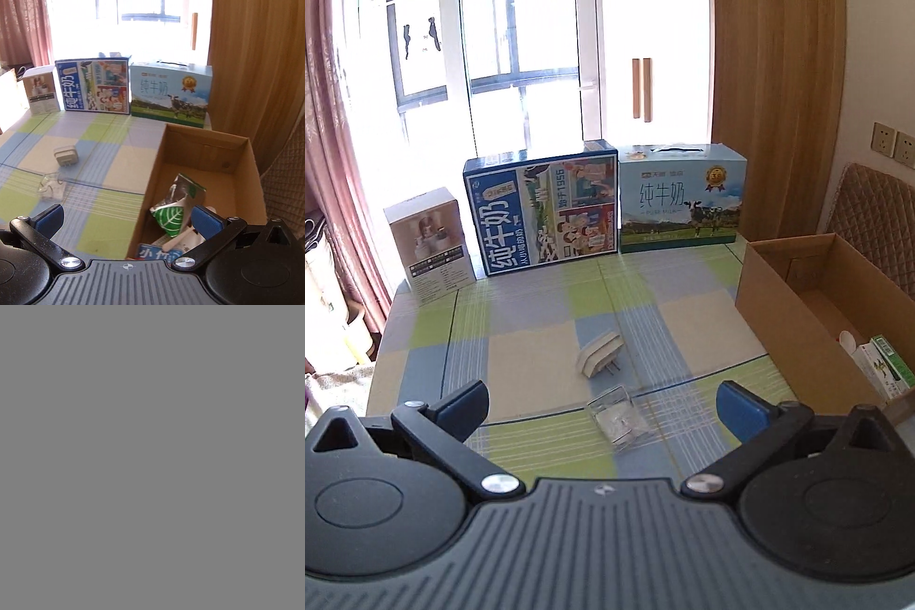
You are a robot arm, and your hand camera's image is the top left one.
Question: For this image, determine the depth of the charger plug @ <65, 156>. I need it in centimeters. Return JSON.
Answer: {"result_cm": 50.5}

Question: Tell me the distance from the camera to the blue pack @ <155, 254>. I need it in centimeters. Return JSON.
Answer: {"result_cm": 29.7}

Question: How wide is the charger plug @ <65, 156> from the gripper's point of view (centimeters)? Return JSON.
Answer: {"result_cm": 6.3}

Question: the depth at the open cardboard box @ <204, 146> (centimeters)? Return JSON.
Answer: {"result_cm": 45.6}

